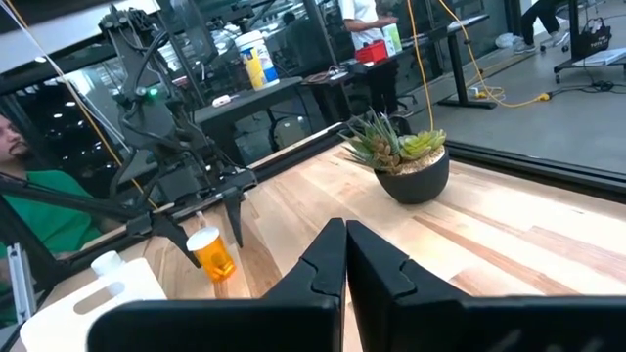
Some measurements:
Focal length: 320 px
**Report the distance the orange bottle seen at column 210, row 253 lies ahead of the fingertips along the gripper's heading. (in mm) No need to be exact.**
264

**How far must the arm move sideways so the gripper is aligned with the orange bottle seen at column 210, row 253? (in mm) No need to be exact. Count right as positive.**
-155

**Tell me the up/down offset of the orange bottle seen at column 210, row 253 relative to the end effector's line of sight in the wrist image. (in mm) No need to be exact. Use signs: + is down.**
189

